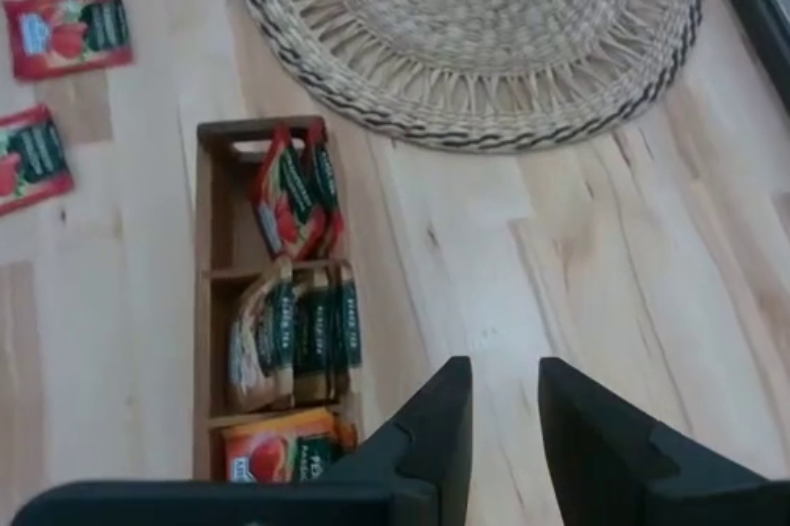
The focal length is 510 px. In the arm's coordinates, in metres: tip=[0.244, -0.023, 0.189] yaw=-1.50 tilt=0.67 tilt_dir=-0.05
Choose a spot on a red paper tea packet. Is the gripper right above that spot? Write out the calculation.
Red paper tea packet: at (8, 159)
Spot straight below the gripper: (437, 422)
Offset right in the image ≈ -0.270 m
Offset up in the image ≈ 0.154 m
Image right, in the arm's axes = (cos(yaw), sin(yaw)) = (cos(-1.50), sin(-1.50)) = (0.071, -0.997)
Image up, in the arm's axes = (-sin(yaw), cos(yaw)) = (0.997, 0.071)
Move = offset right × image right + offset up × image up = -0.270 × (0.071, -0.997) + 0.154 × (0.997, 0.071) = (0.134, 0.280) m
New position = tip + move = (0.244, -0.023) + (0.134, 0.280) = (0.378, 0.257) m
Length of the move = √(0.134² + 0.280²) = 0.310 m
Lined up (within 0.02 m)? 0.310 ≥ 0.02, so no
